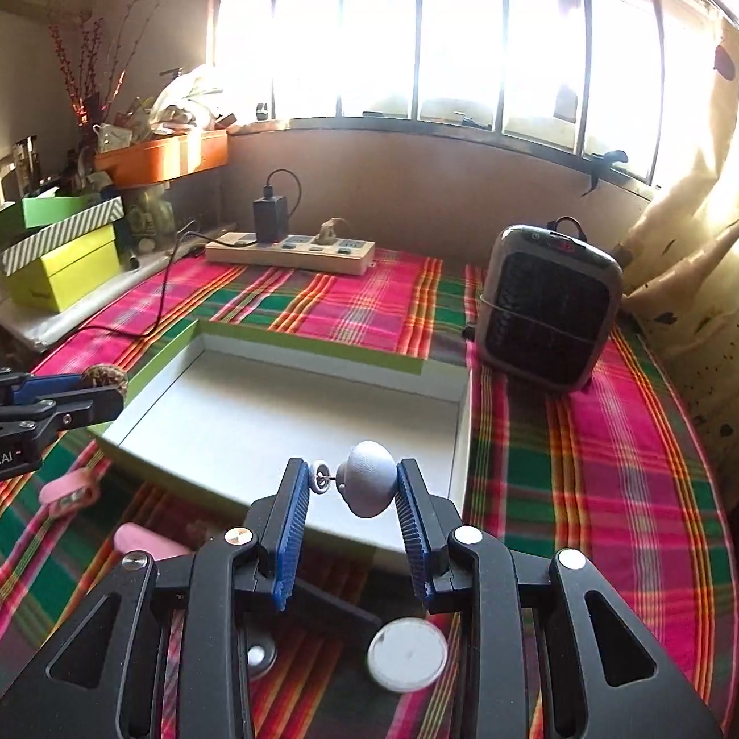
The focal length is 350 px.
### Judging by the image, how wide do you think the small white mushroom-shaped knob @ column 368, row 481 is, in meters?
0.020

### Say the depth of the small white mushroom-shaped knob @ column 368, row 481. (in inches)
4.1

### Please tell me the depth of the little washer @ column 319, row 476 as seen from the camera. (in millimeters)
122

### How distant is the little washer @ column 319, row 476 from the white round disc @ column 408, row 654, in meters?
0.088

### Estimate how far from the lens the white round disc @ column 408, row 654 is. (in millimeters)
112

